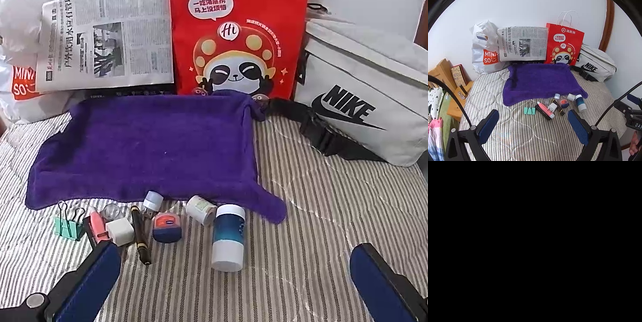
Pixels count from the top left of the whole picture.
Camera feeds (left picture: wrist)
**Longest side of the isolated blue-white bottle seen at <228, 236> — how long, in millimetres? Use a full sentence.**
The actual length of the isolated blue-white bottle seen at <228, 236> is close to 81 mm.

**Let me know the depth of the isolated blue-white bottle seen at <228, 236>. (in millimetres) Use a full sentence.**
Along the camera's viewing axis, the isolated blue-white bottle seen at <228, 236> is 295 mm out.

**Quick check: width of the isolated blue-white bottle seen at <228, 236>, in millimetres? Use a full sentence.**
Width-wise, the isolated blue-white bottle seen at <228, 236> comes in at 36 mm.

